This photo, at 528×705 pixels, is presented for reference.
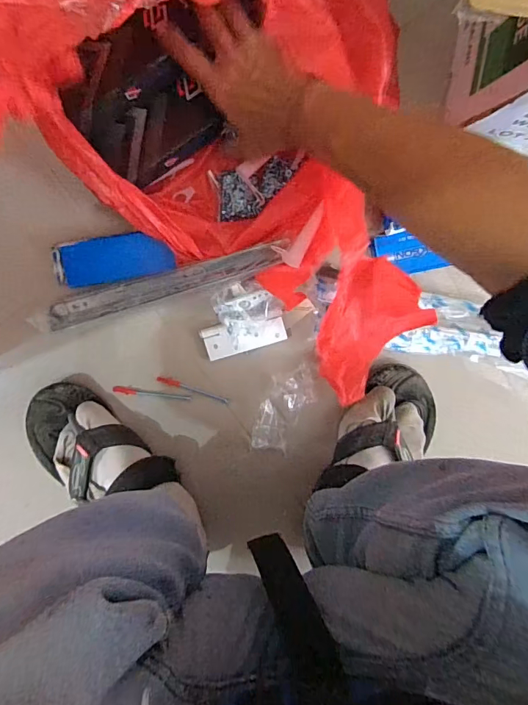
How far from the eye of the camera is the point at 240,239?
0.462 m

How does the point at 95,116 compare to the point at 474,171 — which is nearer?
the point at 474,171

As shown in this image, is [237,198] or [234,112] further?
[237,198]

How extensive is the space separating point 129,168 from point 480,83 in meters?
0.371

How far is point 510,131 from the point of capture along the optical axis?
0.434 metres

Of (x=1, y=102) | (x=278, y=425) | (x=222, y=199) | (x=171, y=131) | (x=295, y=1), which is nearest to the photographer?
(x=1, y=102)

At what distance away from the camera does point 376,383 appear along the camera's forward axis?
542 millimetres

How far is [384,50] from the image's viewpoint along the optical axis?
1.212ft

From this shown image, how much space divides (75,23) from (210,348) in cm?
35.1

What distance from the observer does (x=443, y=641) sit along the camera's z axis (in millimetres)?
264

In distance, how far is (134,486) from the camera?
509 millimetres

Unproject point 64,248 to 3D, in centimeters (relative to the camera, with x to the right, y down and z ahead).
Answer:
(-23.6, -12.4, 47.4)

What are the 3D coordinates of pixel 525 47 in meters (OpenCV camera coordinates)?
(0.228, -0.267, 0.346)

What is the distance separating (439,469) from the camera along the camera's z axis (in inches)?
14.44

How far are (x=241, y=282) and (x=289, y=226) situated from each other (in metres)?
0.088

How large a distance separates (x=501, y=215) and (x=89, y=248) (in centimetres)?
41.8

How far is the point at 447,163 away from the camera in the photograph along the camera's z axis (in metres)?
0.259

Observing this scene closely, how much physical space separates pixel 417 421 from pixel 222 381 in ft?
0.822

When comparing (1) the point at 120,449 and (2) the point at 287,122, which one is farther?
(1) the point at 120,449

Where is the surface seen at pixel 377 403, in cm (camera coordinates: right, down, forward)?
(13.8, 5.9, 53.4)

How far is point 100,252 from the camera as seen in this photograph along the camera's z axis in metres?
0.480

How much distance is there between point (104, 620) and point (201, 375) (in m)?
0.356

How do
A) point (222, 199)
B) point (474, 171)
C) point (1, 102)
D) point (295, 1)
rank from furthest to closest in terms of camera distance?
point (222, 199) → point (295, 1) → point (474, 171) → point (1, 102)
